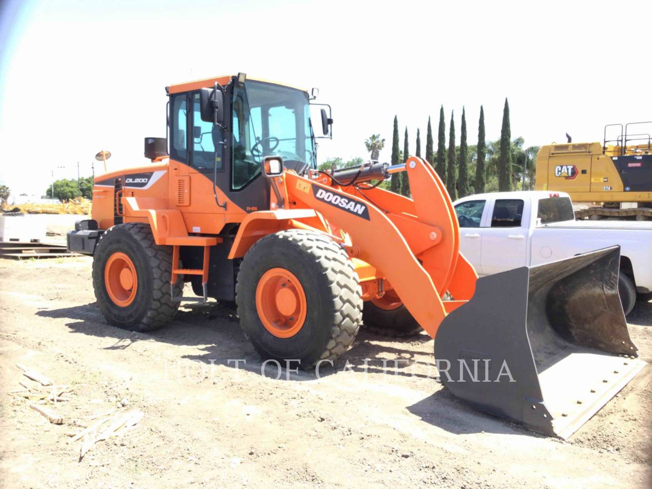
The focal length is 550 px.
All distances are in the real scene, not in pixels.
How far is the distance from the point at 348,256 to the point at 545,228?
4.22 metres

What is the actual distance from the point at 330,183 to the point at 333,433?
11.2 ft

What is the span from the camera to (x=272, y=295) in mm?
5566

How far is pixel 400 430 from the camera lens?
151 inches

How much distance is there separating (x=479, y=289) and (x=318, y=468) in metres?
1.78

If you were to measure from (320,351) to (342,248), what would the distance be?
3.38 ft

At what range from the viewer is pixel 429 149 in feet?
150

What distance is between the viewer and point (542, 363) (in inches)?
195

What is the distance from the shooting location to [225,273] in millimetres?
6555

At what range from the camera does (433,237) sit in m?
5.48

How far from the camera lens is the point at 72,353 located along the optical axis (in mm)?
5793

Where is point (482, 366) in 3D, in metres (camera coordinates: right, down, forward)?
(1.18, 0.92, 4.15)

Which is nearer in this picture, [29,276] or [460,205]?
[460,205]

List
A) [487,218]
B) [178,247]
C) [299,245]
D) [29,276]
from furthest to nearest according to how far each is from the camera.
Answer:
[29,276] > [487,218] > [178,247] > [299,245]

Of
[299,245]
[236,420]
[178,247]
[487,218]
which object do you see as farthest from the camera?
[487,218]

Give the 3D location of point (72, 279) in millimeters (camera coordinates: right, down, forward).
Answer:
(-5342, 730, 11609)

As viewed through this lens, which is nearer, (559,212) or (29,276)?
(559,212)

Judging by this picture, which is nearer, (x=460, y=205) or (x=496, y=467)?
(x=496, y=467)

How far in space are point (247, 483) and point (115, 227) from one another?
15.8 feet

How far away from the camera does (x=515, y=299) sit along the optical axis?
157 inches

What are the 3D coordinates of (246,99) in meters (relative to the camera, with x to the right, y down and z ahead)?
(-0.91, -1.65, 6.25)

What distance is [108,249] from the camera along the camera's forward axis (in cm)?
718

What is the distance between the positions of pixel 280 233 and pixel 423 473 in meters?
2.83
